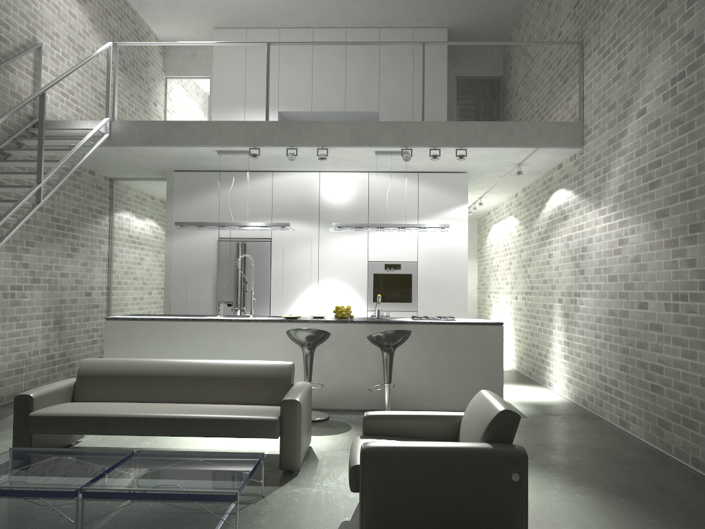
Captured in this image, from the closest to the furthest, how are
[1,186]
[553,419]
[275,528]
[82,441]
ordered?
[275,528] → [82,441] → [1,186] → [553,419]

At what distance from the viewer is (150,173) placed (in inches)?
357

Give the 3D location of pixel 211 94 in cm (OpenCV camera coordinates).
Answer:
(-273, -327, 1178)

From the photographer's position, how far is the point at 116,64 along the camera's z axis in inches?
289

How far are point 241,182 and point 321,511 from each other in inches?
232

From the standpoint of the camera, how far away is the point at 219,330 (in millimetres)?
6735

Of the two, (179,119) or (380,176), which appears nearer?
(380,176)

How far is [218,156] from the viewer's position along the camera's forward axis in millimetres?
7790

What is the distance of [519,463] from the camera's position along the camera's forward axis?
9.87 ft

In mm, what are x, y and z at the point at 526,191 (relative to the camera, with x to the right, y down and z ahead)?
(2772, -1169, 9734)

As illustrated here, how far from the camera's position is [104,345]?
267 inches

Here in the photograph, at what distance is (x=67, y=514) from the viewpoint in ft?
11.6

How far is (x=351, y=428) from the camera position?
582cm

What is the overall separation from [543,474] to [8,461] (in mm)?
3545

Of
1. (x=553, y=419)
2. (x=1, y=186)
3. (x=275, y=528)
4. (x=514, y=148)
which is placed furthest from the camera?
(x=514, y=148)

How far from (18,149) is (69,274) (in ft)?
7.07

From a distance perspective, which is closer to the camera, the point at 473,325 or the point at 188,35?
the point at 473,325

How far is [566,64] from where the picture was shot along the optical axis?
776cm

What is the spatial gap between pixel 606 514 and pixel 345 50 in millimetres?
9152

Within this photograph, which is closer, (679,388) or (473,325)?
(679,388)

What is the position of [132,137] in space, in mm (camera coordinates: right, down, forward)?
(-2618, -1512, 7267)

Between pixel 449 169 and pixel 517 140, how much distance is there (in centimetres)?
150

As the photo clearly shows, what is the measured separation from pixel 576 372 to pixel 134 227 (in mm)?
6659
